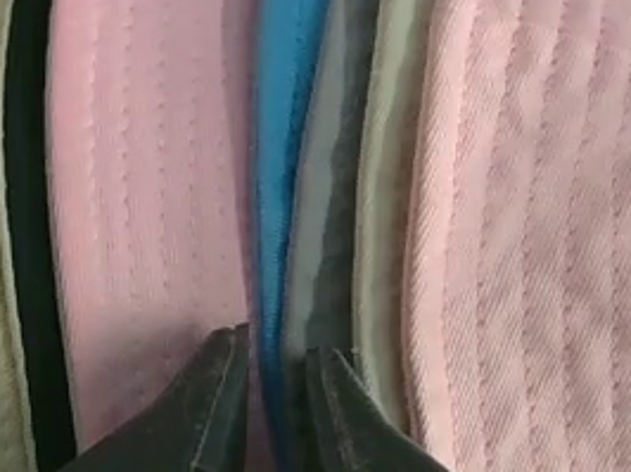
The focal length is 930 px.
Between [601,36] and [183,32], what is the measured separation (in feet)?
0.278

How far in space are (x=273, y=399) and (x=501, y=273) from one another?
4.8 centimetres

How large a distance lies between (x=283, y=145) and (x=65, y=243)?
0.044 m

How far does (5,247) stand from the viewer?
0.135m

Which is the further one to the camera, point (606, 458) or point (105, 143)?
point (606, 458)

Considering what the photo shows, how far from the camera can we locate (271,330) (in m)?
0.153

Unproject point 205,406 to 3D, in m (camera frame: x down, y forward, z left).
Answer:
(0.020, 0.109, 0.013)

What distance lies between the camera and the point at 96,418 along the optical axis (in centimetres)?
13.3

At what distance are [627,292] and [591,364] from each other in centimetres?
1.6

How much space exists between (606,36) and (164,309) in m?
0.107

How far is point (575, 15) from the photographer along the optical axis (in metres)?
0.187

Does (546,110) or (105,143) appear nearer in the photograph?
(105,143)

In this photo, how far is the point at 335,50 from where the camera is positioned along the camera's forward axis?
169 millimetres

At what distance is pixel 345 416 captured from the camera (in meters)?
0.108

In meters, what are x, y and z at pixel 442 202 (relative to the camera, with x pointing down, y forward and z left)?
(-0.006, 0.160, -0.022)

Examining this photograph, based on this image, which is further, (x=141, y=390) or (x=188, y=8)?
(x=188, y=8)

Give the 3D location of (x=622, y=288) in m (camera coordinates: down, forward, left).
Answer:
(0.010, 0.179, -0.058)

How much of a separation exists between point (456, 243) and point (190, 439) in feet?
0.255

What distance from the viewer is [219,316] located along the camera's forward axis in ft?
0.488

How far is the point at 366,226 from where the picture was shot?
0.157 m

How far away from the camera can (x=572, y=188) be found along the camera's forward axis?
0.179 meters
